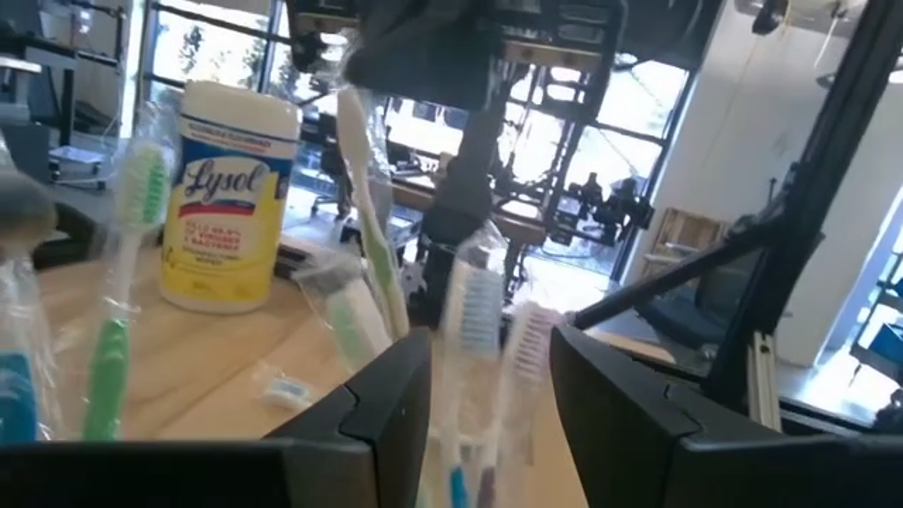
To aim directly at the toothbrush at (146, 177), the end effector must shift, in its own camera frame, up.
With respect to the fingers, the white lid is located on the left.
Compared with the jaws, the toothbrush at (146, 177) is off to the left.
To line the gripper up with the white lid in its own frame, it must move 1.7 inches up.
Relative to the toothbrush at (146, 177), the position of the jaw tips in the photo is lower.
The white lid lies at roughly 15.7 inches from the camera.
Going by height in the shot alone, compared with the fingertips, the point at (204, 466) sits lower.
